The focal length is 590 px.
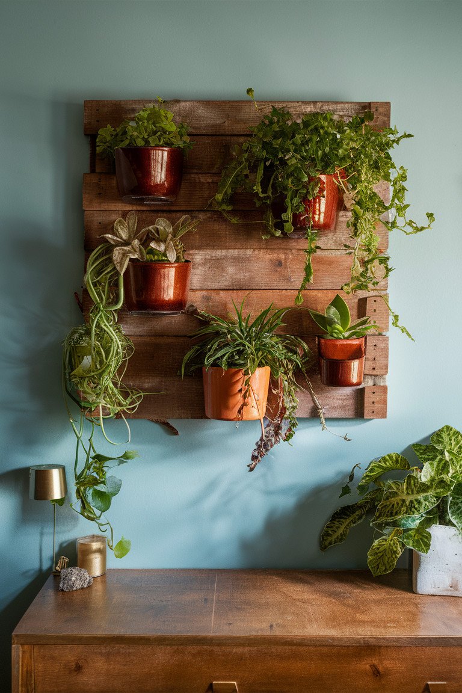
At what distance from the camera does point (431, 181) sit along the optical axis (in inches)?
78.3

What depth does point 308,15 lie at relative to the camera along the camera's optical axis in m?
1.96

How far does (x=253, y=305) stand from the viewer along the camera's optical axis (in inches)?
76.9

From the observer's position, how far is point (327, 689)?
159 centimetres

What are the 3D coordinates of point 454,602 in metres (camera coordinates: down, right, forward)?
(0.75, 0.66, 1.75)

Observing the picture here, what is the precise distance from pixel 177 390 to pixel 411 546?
2.82 feet

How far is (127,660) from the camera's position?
5.20 ft

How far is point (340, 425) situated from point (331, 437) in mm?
51

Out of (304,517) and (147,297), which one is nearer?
(147,297)

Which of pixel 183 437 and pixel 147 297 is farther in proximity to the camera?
pixel 183 437

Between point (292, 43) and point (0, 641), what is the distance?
7.29 ft

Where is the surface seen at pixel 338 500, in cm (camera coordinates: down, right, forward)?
(53, 37, 202)

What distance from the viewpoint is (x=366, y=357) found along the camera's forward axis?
1970mm

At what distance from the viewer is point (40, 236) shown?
1989 mm

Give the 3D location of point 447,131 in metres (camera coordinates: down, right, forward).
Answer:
(-0.72, 0.73, 1.98)

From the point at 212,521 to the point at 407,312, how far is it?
971 mm

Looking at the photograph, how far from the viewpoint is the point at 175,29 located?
196cm

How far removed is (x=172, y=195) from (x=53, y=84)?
595 millimetres

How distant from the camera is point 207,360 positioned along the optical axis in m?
1.75

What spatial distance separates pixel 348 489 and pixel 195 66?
149cm
